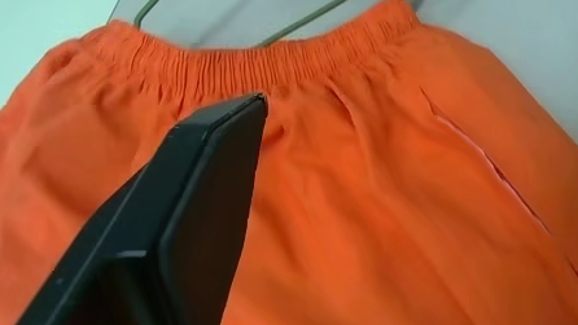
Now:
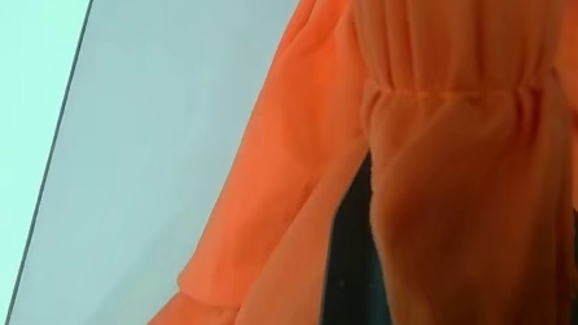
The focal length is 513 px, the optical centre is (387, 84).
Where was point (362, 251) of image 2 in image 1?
moved
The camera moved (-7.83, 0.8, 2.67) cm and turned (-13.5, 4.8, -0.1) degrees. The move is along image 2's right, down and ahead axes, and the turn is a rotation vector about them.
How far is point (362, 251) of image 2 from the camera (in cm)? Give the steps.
In image 1: it moved, so can't triangulate
Depth ≈ 6.4 cm
